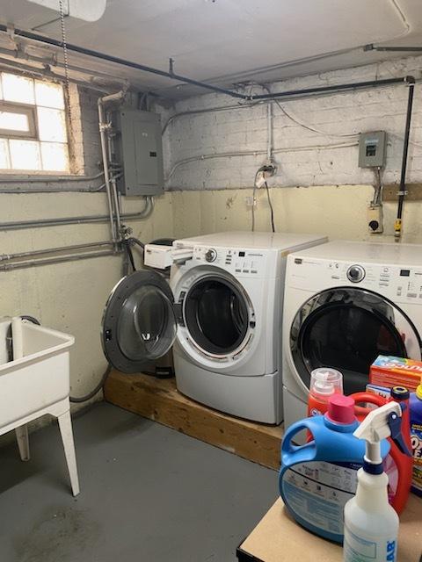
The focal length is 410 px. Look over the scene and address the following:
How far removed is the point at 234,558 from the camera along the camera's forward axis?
5.35ft

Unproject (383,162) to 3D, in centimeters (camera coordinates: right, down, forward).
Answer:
(100, -68, 237)

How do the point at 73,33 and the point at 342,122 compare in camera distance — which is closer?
the point at 73,33

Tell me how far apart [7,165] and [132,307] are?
116 cm

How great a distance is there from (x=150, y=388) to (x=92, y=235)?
1.08 m

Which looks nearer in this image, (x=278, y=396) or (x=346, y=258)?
(x=346, y=258)

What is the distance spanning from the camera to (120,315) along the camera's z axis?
203cm

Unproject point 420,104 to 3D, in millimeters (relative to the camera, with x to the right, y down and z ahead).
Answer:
(1143, -966, 2240)

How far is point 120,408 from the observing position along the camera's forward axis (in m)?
2.79

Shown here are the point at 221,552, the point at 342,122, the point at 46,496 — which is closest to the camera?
the point at 221,552

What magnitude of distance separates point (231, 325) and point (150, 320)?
462mm

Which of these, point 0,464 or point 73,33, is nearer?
point 73,33

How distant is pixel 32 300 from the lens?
2.47 m

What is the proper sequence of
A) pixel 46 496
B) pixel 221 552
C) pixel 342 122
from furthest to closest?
pixel 342 122 > pixel 46 496 > pixel 221 552

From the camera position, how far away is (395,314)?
1.61 metres

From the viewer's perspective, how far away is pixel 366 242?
2.36 meters

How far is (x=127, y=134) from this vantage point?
2791 millimetres

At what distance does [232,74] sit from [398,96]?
96cm

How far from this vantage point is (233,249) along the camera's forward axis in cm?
212

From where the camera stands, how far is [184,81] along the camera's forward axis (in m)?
2.42

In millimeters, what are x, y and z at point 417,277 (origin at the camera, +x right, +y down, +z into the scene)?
(792, -15, 1578)

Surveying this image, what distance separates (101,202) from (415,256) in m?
1.96

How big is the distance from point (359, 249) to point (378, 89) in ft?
3.33
